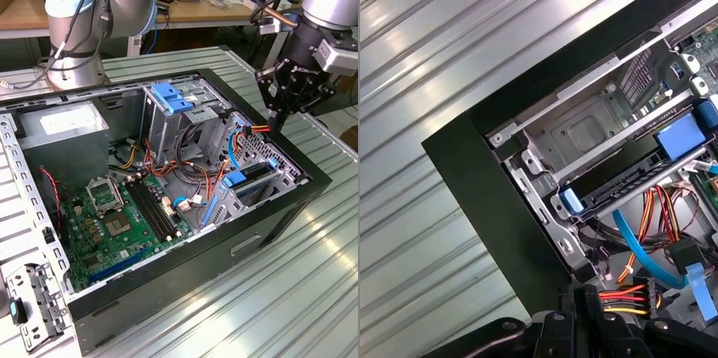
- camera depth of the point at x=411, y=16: 0.373 m
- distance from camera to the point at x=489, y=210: 0.184 m
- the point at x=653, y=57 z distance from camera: 0.214 m
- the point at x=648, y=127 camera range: 0.196 m
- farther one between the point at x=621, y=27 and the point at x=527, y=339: the point at x=621, y=27
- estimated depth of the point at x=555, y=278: 0.180 m
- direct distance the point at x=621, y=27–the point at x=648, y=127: 0.065 m
